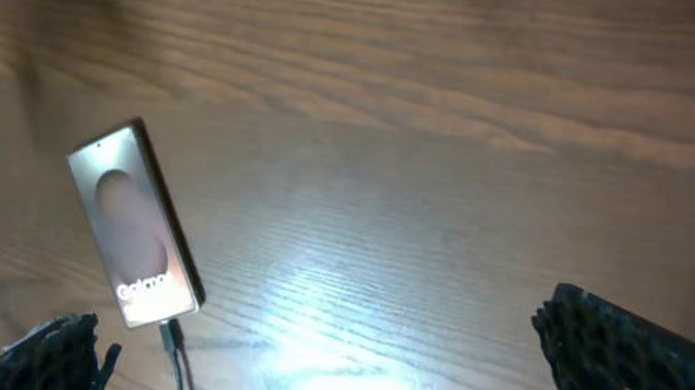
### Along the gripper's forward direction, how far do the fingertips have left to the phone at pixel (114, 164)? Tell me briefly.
27.1 centimeters in the pointing direction.

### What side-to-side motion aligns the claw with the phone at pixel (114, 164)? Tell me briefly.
Roughly 15.9 centimeters left for the phone at pixel (114, 164).

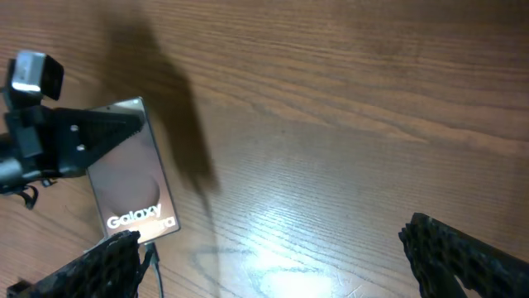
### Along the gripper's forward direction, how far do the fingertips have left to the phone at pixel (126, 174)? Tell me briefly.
19.0 centimeters in the pointing direction.

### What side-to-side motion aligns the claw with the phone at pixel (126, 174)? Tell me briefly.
Roughly 15.5 centimeters left for the phone at pixel (126, 174).

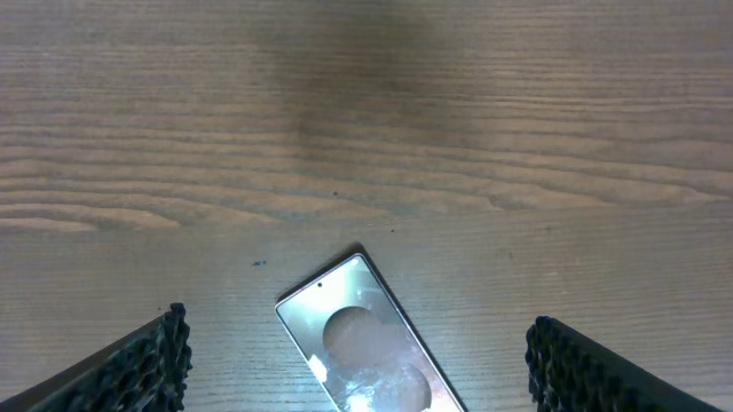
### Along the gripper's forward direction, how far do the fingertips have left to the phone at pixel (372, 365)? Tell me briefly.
12.5 centimeters in the pointing direction.

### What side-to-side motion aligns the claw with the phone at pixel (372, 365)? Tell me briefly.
Roughly 0.3 centimeters right for the phone at pixel (372, 365).

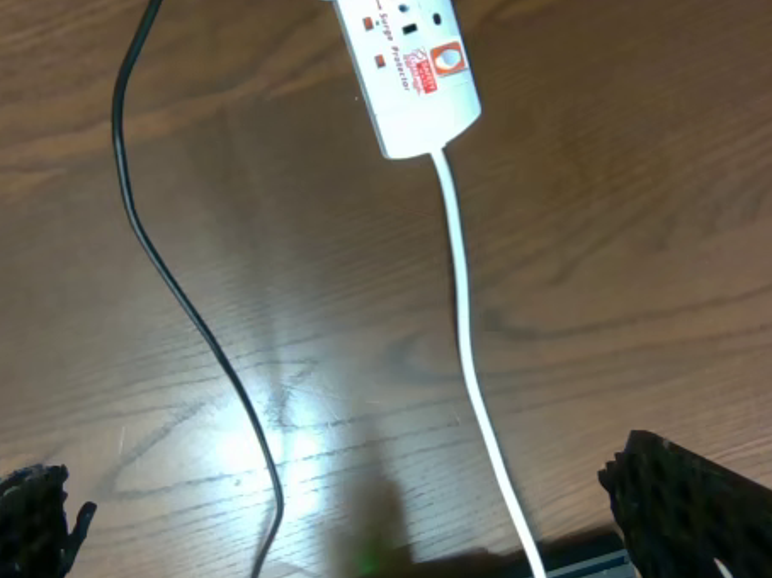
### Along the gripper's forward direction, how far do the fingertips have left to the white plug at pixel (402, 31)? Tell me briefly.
28.9 centimeters in the pointing direction.

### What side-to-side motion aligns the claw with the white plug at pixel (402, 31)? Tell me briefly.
Roughly 4.7 centimeters right for the white plug at pixel (402, 31).

